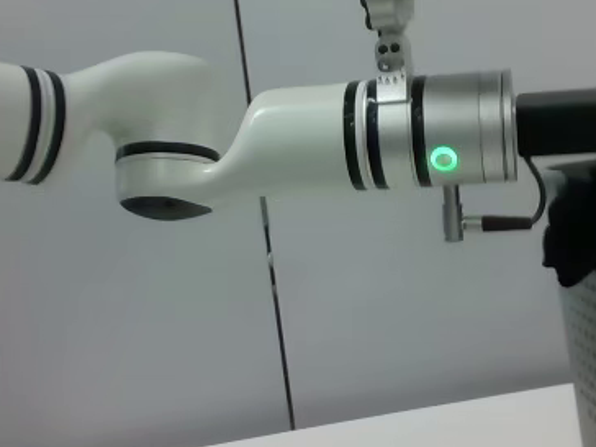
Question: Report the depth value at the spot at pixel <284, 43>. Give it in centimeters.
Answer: Approx. 79.2 cm

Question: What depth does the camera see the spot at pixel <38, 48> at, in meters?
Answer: Approx. 0.764 m

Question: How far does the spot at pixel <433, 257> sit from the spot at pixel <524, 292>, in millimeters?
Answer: Approx. 87 mm

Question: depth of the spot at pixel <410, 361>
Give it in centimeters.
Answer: Approx. 84.8 cm

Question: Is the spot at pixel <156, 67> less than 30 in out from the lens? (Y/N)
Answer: Y

